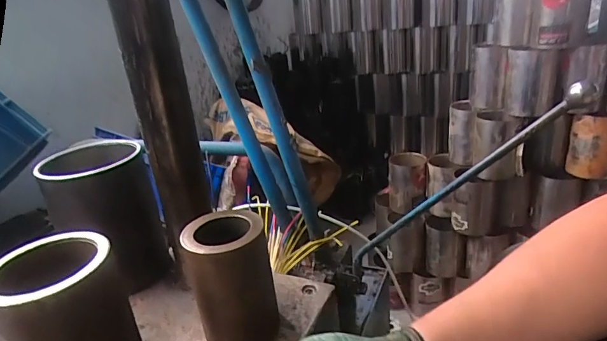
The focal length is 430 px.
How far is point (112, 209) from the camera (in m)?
0.540
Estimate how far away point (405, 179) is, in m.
1.046
